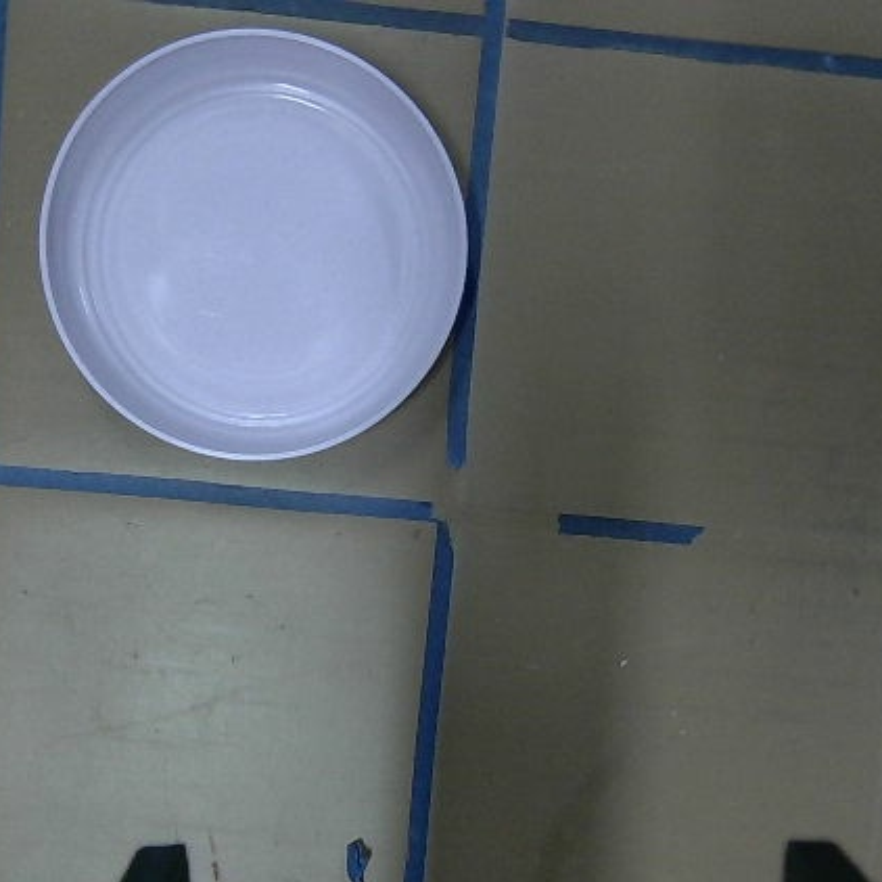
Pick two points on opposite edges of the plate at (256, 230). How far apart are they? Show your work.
Real size ≈ 19.9 cm
Opposite edges: (40, 244), (465, 244)
Size in the image = 465 − 40 = 425 px
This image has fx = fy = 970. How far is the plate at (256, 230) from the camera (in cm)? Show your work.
Depth = focal length × real size / size in the image = 970 × 19.9 / 425 = 45.4 cm
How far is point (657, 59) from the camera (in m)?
0.474
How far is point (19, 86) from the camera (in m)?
0.469
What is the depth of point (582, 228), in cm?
47.9
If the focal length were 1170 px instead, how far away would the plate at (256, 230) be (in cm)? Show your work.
Depth = focal length × real size / size in the image = 1170 × 19.9 / 425 = 54.8 cm
